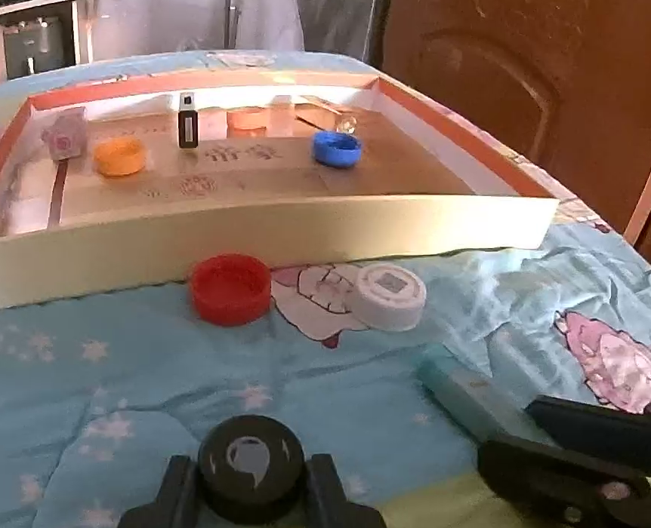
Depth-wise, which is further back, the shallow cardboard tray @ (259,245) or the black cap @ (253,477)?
shallow cardboard tray
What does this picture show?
A gripper holds a round black cap over a patterned cloth, with a red cap and a white cap in front of a shallow box containing small items.
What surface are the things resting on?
A light blue patterned cloth
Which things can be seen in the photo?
Shallow box, several coloured caps, USB-stick-like item, patterned cloth, black gripper
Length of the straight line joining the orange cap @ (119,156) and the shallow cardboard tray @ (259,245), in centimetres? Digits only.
11.4
